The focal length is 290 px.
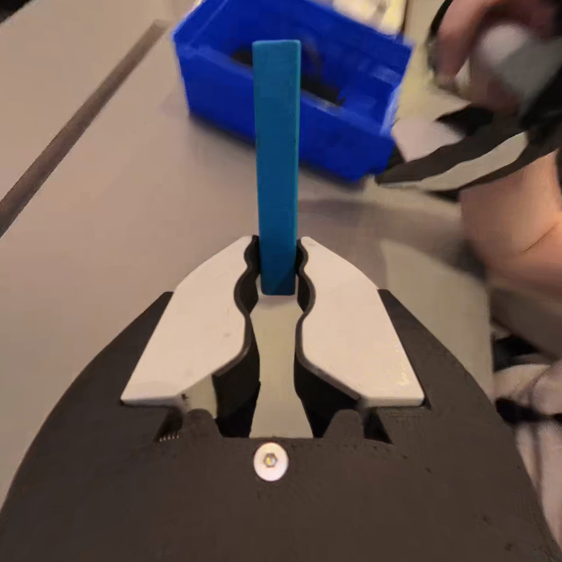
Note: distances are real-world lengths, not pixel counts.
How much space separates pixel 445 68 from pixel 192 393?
0.228 metres

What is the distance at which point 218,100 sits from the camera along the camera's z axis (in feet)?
1.168

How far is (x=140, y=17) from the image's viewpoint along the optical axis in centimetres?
43.4

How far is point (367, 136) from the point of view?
33.5 cm

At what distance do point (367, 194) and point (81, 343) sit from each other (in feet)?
1.297

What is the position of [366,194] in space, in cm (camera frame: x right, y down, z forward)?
(12.6, -13.0, 42.0)

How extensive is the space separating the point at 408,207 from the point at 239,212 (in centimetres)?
25.5

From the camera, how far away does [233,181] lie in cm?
37.5

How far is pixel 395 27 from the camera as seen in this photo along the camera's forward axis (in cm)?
64.6

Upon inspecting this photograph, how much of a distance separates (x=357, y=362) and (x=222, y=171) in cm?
36.0

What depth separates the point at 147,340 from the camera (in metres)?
0.077

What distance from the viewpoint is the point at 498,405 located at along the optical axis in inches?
15.50

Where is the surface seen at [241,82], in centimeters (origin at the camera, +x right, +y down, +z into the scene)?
(-4.6, -23.3, 31.9)

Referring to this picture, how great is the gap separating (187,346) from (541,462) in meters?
0.455

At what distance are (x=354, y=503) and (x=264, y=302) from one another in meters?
0.287

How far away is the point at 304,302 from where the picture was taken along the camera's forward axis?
0.347ft

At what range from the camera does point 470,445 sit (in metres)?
0.059

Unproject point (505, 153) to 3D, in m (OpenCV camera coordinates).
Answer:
(0.128, -0.074, 0.160)
